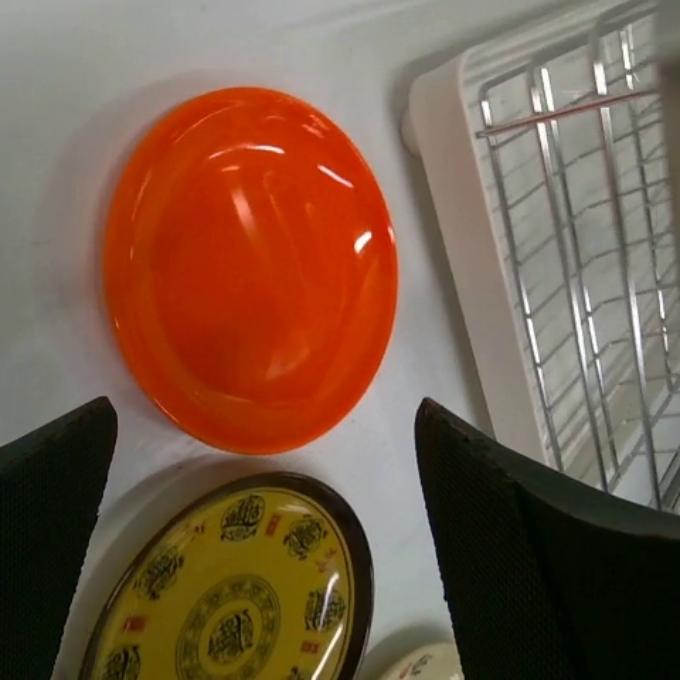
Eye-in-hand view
> After exchanging the two side halves of this picture, would the left half contain the part of the rack near [595, 255]?
yes
> With the gripper at the image centre, which of its sides is more likely to bump the rack near [595, 255], left or right?
right
